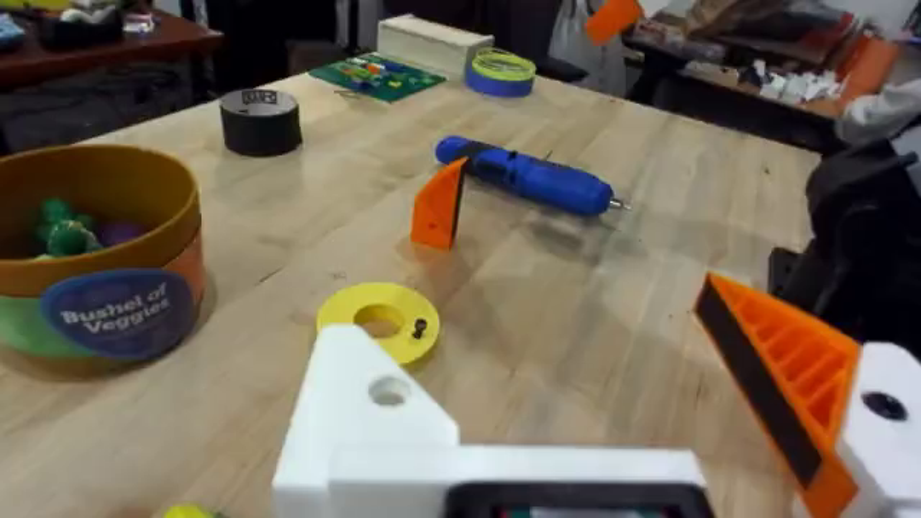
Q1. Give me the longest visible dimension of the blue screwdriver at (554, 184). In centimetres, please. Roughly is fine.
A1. About 23 cm

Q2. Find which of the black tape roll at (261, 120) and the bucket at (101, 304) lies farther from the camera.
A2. The black tape roll

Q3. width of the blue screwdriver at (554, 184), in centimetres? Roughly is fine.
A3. About 4 cm

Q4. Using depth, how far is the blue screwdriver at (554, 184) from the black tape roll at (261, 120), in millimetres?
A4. About 324 mm

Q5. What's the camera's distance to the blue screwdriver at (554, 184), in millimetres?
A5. About 554 mm

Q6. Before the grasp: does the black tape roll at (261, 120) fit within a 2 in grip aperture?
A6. No

